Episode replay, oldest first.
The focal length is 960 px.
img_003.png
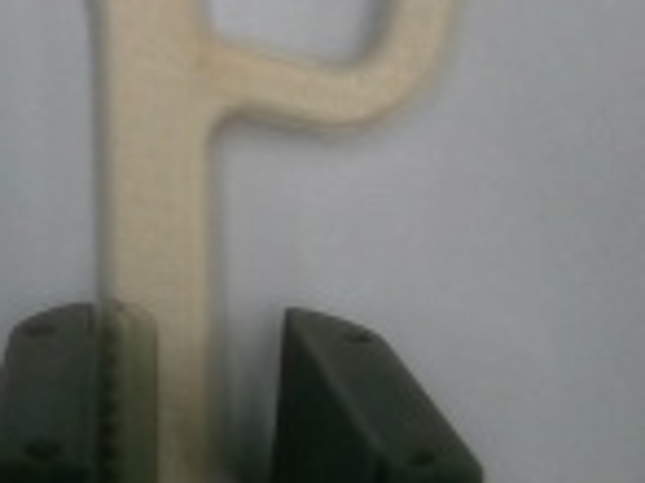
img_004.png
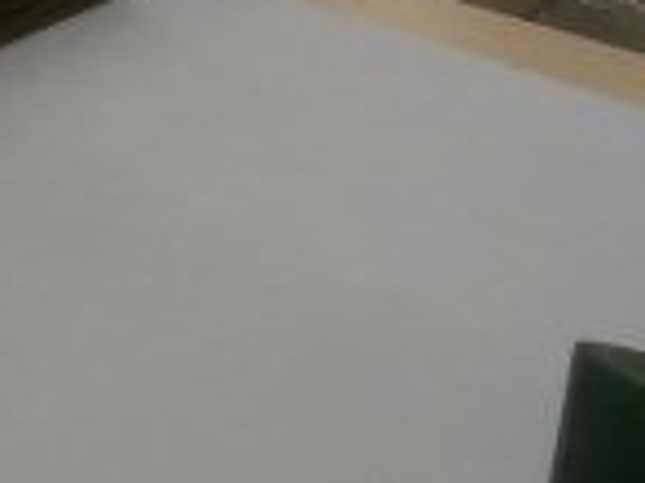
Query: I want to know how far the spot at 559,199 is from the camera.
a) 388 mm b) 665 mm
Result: a
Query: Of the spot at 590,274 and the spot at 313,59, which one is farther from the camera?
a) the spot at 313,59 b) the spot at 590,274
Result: a
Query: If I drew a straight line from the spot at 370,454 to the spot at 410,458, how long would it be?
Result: 11 mm
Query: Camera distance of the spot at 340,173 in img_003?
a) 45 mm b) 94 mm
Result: b
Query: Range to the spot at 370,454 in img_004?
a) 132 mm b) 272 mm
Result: b
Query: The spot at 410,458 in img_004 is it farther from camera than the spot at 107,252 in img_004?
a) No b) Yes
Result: a
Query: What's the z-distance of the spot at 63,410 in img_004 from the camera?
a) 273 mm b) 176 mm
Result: a
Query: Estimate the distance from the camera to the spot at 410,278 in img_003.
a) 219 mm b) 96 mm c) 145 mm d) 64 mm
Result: b
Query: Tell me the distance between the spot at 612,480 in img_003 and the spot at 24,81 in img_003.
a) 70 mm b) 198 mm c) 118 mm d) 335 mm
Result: a
